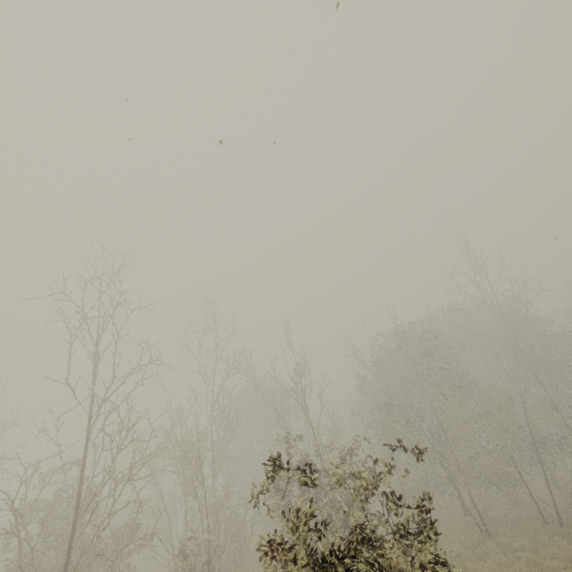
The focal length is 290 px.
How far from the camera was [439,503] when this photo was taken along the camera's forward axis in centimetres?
2203

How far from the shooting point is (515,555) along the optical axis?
12.0 m

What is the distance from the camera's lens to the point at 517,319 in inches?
744

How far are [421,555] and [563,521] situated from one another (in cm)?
1797

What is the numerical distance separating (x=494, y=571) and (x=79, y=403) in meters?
16.2

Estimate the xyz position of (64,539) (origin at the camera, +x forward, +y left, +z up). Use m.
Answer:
(12.36, 9.56, -10.95)

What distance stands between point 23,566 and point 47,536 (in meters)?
1.07

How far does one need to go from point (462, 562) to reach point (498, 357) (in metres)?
16.5

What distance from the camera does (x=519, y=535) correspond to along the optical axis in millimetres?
13805

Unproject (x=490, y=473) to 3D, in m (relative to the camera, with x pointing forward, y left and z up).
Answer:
(15.72, -11.22, -10.29)

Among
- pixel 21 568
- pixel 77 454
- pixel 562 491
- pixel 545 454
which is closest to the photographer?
pixel 21 568

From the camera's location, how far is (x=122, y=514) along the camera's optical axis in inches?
1236

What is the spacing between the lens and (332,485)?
11.2 metres

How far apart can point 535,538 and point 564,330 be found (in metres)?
10.5

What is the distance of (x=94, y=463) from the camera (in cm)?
934

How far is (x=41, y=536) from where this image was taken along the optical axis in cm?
1222

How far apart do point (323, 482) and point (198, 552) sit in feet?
21.6

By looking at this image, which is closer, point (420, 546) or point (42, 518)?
point (420, 546)

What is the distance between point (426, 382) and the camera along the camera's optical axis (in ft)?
76.1

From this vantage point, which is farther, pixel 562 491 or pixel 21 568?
pixel 562 491

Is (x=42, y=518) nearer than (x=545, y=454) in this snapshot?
Yes

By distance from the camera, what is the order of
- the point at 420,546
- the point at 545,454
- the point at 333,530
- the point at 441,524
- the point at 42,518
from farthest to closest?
the point at 441,524 > the point at 545,454 > the point at 42,518 > the point at 333,530 > the point at 420,546
